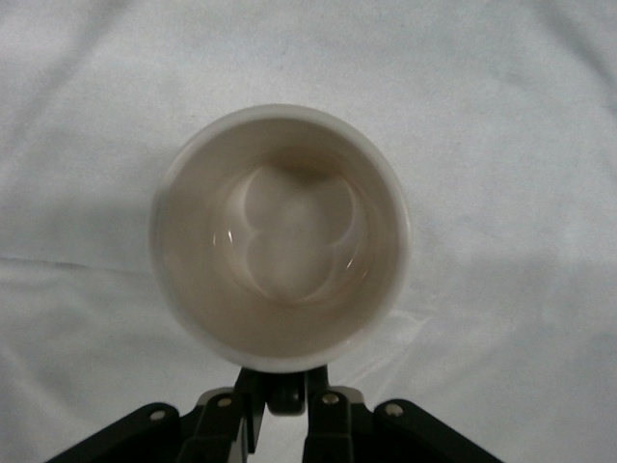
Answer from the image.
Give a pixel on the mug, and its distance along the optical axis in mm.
[280, 236], 209 millimeters
